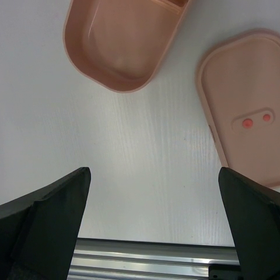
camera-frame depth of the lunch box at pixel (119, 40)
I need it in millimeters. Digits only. 260
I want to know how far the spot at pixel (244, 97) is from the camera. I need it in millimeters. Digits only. 247
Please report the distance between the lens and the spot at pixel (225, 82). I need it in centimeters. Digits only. 24.7
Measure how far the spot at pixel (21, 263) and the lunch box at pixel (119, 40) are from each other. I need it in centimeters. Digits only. 23.8
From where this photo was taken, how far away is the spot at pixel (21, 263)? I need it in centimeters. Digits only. 7.8
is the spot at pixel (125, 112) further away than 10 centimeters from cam yes
